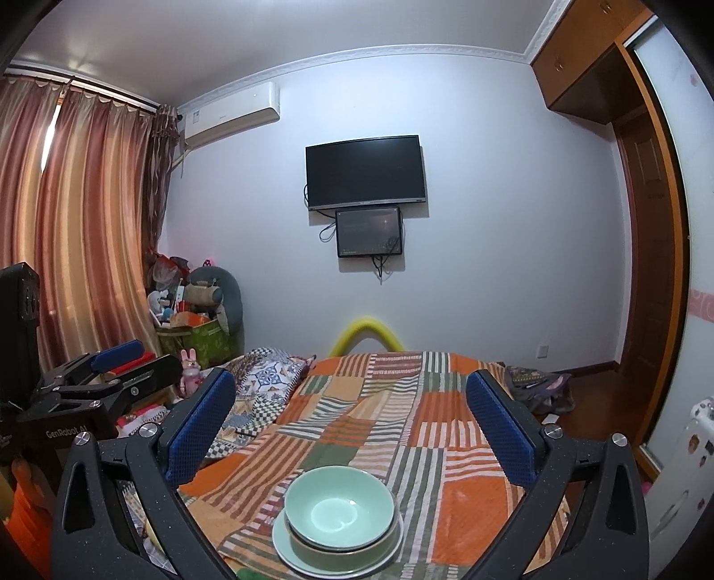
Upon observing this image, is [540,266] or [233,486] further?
[540,266]

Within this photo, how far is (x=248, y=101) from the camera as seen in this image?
1530 millimetres

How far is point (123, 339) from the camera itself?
1351mm

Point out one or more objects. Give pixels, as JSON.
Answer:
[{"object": "plate", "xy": [286, 551]}]

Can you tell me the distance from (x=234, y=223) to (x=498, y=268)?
6.048ft

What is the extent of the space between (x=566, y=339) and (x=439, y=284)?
110.4cm

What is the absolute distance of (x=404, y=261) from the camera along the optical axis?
5.472 feet

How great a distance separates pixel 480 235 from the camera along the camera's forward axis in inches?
61.06

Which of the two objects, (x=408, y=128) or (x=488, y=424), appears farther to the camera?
(x=408, y=128)

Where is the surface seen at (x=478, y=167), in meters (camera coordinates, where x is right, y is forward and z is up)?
(0.817, 1.479, 0.818)

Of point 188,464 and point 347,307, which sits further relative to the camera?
point 347,307

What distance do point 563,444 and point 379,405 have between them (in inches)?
29.04

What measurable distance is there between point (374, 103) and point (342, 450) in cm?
191.7

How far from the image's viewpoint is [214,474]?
1.516ft

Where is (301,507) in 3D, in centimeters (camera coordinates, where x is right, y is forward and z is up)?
(-6.7, 30.2, -29.6)

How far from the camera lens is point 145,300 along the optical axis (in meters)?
1.556

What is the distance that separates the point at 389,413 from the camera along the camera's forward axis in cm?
68.7

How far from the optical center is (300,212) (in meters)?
1.742
